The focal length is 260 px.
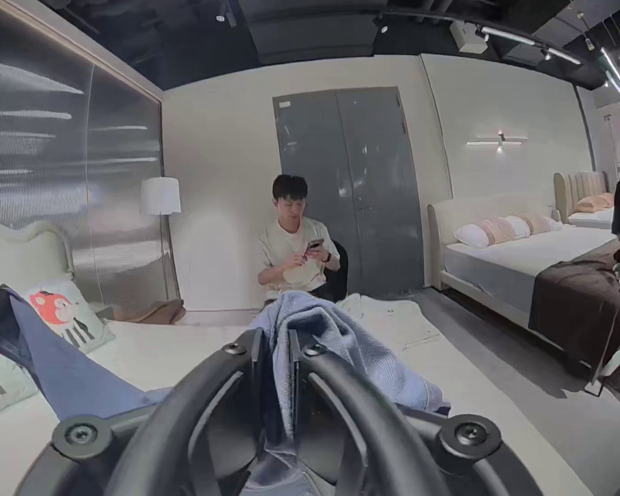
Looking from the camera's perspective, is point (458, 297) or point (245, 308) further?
point (245, 308)

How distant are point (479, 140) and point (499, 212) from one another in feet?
2.980

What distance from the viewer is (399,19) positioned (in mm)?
2357

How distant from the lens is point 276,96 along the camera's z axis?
8.150 ft

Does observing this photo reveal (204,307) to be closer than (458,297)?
No

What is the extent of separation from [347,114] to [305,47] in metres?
0.897

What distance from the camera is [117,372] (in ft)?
2.286

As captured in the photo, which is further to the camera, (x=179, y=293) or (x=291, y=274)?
(x=179, y=293)

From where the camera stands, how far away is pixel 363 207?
2665 mm

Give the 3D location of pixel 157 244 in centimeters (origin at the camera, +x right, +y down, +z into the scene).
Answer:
(-157.3, -1.3, 235.9)

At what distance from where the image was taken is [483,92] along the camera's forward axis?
8.083ft

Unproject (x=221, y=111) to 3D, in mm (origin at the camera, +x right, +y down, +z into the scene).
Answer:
(-969, -1529, 2494)

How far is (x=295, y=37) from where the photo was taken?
1.999m

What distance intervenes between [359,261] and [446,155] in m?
1.580

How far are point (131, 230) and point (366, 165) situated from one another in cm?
243.7

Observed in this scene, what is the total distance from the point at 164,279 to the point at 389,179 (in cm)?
261.9

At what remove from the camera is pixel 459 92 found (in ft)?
8.108

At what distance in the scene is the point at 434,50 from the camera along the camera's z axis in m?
2.422

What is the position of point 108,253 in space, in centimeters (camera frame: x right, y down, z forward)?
(-158.6, 8.3, 162.7)

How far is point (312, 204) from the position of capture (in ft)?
8.692

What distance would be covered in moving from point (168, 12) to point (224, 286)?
3.440 metres
